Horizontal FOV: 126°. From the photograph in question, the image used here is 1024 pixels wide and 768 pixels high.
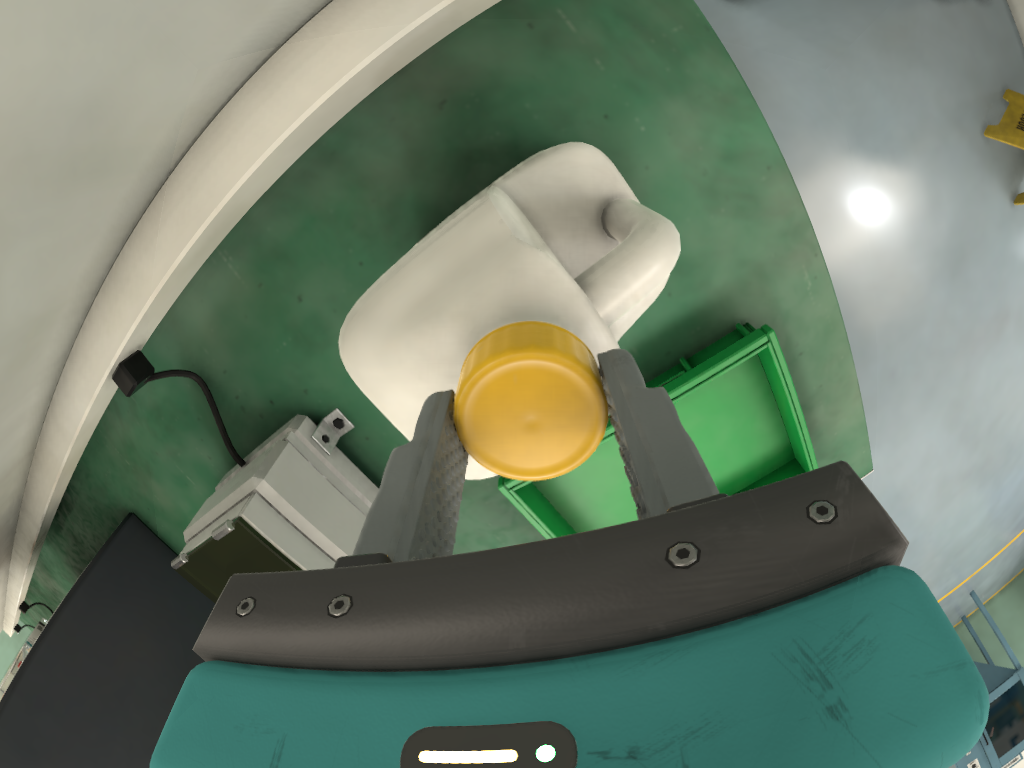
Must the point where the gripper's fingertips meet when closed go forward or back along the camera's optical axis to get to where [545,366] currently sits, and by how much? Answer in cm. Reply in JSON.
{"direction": "back", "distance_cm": 2.4}

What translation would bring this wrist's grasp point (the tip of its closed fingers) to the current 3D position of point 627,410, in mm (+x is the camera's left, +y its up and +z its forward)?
(-22, -2, -41)

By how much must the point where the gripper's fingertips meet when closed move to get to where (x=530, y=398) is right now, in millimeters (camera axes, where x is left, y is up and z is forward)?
(1, 0, -19)

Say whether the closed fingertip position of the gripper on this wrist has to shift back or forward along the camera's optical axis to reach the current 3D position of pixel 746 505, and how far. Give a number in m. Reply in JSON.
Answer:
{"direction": "back", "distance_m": 0.094}

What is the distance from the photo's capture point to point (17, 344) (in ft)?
0.695

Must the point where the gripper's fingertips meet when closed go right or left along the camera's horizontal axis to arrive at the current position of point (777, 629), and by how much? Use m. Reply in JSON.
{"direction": "right", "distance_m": 0.023}

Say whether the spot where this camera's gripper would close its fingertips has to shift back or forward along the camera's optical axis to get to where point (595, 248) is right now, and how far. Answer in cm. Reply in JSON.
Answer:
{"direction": "forward", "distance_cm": 10.1}

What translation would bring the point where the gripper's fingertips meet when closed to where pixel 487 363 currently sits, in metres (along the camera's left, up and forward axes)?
(0.013, 0.010, -0.024)

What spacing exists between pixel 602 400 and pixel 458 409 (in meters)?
0.042

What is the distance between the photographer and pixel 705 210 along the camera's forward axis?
0.365 metres

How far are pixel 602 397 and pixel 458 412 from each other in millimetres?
42

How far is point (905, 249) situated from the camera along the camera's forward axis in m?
1.093

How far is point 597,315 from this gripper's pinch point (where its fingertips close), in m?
0.043

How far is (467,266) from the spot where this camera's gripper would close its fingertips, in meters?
0.058

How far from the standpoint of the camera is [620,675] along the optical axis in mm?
42

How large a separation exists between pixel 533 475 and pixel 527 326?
0.047 metres

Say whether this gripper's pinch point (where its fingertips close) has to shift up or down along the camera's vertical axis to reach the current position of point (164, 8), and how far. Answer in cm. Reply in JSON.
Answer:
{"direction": "up", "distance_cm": 16.7}

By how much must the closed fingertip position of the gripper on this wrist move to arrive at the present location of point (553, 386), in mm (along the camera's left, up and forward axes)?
(-5, 4, -21)

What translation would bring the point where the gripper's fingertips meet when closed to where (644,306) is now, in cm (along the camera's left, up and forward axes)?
(-7.4, 5.2, 12.1)

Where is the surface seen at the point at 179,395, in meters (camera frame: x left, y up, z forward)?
(0.403, -0.014, 0.465)
